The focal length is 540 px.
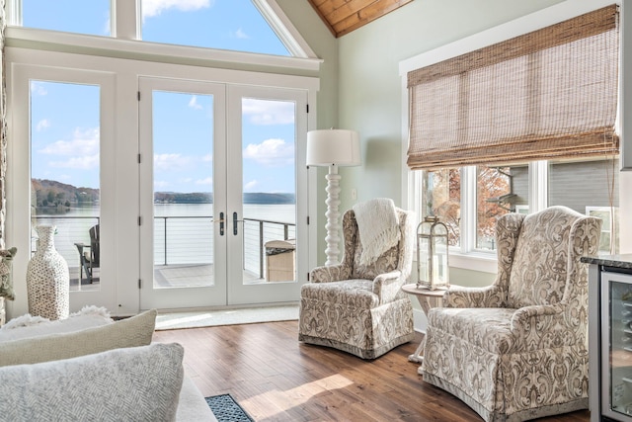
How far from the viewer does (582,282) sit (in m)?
2.78

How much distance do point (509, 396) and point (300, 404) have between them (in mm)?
1065

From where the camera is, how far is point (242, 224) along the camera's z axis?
5.46 meters

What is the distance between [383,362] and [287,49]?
347cm

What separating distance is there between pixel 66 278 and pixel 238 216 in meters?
1.67

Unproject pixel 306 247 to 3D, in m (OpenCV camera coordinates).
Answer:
(-0.10, 0.39, 5.72)

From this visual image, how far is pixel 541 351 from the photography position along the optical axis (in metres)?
2.69

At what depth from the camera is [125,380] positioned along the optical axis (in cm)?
85

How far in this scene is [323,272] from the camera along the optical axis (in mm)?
4301

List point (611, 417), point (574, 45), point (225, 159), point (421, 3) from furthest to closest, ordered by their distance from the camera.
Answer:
1. point (225, 159)
2. point (421, 3)
3. point (574, 45)
4. point (611, 417)

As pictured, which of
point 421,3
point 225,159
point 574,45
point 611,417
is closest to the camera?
point 611,417

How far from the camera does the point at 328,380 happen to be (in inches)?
130

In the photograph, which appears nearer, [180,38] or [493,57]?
[493,57]

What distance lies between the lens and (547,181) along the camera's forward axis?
11.6 ft

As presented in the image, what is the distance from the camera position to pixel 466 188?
13.8 feet

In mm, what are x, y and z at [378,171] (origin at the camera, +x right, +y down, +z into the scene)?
(596, -375, 5141)

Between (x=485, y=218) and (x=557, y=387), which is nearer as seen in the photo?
(x=557, y=387)

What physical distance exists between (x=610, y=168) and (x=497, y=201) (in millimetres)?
960

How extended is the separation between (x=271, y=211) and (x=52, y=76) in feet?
7.73

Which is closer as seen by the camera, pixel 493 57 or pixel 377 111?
pixel 493 57

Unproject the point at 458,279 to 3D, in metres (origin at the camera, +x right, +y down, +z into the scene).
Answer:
(1.11, 0.53, 4.20)

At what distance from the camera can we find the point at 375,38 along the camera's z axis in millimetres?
5168

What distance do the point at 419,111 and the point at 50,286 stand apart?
334 centimetres
